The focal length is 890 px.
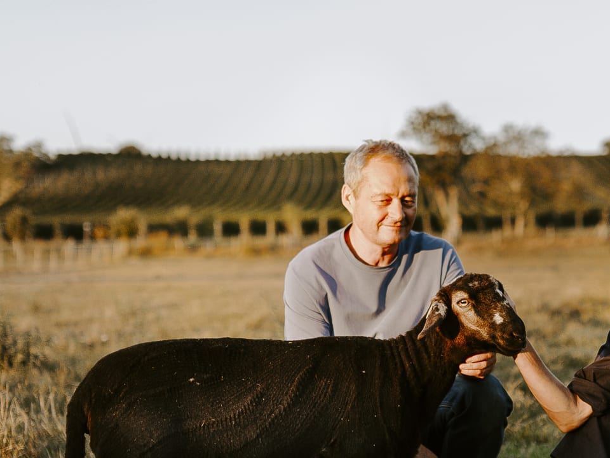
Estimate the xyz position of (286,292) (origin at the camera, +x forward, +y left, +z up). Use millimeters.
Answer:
(5243, 97, -368)

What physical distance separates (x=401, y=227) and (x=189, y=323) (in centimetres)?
1083

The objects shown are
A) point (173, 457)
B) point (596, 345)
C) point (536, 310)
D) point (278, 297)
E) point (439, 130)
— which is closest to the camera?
point (173, 457)

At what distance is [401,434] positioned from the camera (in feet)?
13.7

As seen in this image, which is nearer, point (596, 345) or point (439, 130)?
point (596, 345)

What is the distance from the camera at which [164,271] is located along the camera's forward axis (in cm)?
3658

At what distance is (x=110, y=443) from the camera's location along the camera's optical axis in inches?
163

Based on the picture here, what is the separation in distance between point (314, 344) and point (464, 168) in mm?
75384

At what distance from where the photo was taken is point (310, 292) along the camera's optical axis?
5027mm

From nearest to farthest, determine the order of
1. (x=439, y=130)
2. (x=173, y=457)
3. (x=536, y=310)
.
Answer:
(x=173, y=457), (x=536, y=310), (x=439, y=130)

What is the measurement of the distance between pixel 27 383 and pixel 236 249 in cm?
4325

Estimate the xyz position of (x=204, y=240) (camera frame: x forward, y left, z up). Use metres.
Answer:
(67.39, 7.18, -0.82)

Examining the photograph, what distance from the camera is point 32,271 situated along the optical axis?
37425 mm

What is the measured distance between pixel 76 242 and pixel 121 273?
40.9 meters

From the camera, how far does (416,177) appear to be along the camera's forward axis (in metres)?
4.77

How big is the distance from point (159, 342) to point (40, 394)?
3.93m

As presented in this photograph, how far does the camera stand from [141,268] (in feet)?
132

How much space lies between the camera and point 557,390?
4062 millimetres

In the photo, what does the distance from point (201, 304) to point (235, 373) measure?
581 inches

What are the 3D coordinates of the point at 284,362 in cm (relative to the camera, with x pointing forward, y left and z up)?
(420, 9, -62)

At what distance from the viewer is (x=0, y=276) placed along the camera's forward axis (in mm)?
33553

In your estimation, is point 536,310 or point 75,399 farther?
point 536,310

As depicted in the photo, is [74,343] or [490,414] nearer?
[490,414]
